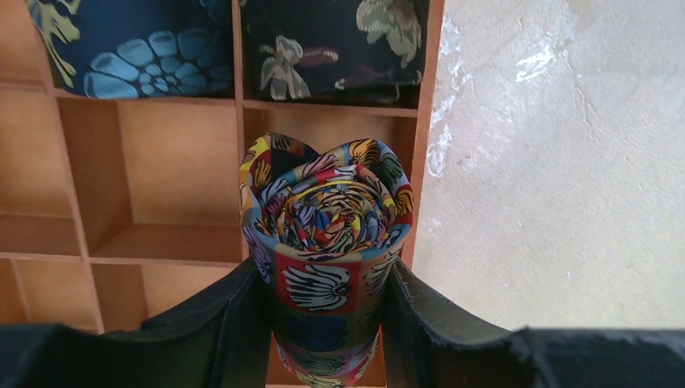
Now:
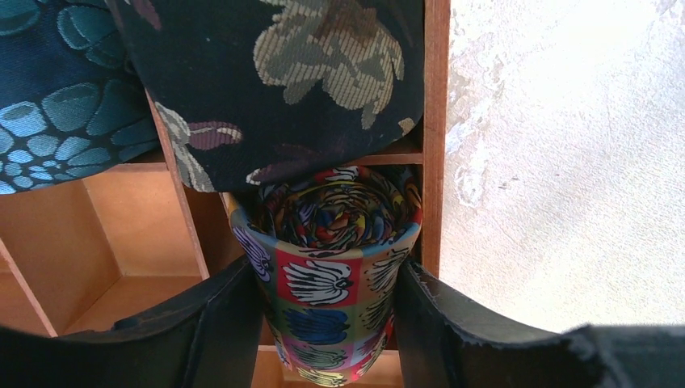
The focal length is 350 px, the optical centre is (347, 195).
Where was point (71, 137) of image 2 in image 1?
[188, 62]
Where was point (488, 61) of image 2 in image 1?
[454, 70]
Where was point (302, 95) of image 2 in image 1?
[376, 39]
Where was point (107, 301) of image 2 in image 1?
[126, 237]
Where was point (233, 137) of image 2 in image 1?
[333, 58]
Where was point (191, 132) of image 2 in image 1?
[303, 55]
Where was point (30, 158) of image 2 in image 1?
[159, 71]
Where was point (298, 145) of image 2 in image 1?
[369, 67]
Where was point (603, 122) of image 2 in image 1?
[525, 120]
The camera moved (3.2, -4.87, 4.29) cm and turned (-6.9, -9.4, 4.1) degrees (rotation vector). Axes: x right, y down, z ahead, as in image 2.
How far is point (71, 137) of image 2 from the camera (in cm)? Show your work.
Match in image 1: (188, 62)
Lens distortion: small
Without the rotation = (188, 62) rotated by (6.9, 9.4, -4.1) degrees = (237, 31)
Parallax in x = 237 - 71 = 166 px
Pixels from centre = 237 - 347 = -110 px
Depth = (focal length × move right - pixels from centre × move ahead) / parallax = (350 × 3.2 - (-110) × 4.29) / 166 = (1120 - (-471.9)) / 166 = 1591.9 / 166 = 9.6 cm
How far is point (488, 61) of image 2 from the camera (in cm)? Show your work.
Match in image 1: (454, 70)
Lens distortion: small
Without the rotation = (454, 70) rotated by (6.9, 9.4, -4.1) degrees = (517, -1)
Parallax in y = -1 - 61 = -62 px
Pixels from centre = -1 - 195 = -196 px
Depth = (focal length × move down - pixels from centre × move ahead) / parallax = (350 × (-4.87) - (-196) × 4.29) / (-62) = (-1704.5 - (-840.84)) / (-62) = -863.66 / (-62) = 13.9 cm
